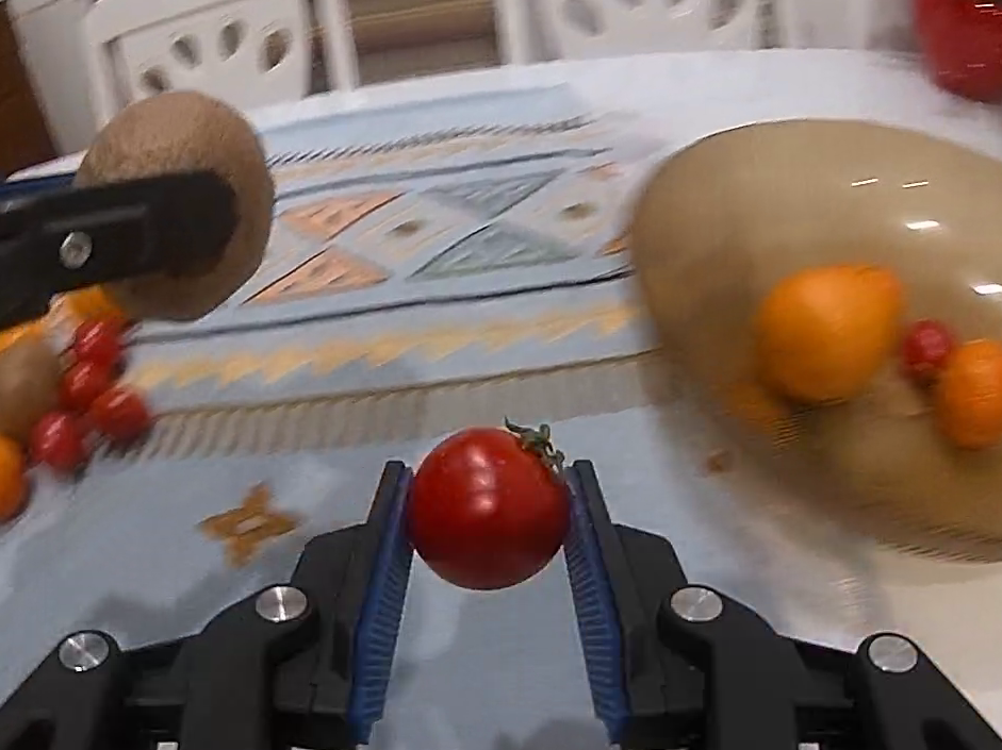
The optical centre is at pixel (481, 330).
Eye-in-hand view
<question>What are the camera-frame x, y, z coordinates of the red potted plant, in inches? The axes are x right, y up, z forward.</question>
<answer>(18.7, 10.5, 18.0)</answer>
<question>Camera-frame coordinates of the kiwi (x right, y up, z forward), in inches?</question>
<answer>(-2.6, 1.5, 5.0)</answer>
